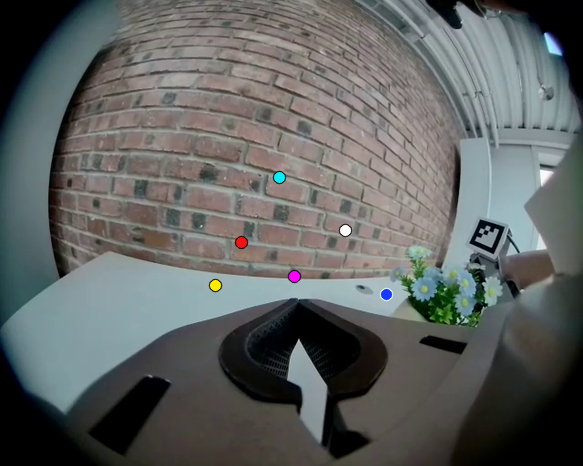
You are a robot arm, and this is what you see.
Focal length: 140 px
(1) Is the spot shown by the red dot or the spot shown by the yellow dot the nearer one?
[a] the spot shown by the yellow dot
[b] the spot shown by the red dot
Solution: a
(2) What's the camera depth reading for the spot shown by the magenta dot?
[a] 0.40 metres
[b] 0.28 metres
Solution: a
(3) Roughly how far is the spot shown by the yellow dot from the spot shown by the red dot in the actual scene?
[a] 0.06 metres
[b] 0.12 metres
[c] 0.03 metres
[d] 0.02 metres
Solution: b
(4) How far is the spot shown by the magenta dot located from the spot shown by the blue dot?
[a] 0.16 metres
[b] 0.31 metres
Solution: b
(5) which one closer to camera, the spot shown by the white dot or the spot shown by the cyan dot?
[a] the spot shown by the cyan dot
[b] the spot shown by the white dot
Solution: a
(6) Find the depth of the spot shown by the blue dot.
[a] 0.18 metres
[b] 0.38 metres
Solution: b
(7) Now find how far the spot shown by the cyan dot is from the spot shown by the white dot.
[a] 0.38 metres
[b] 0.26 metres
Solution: b
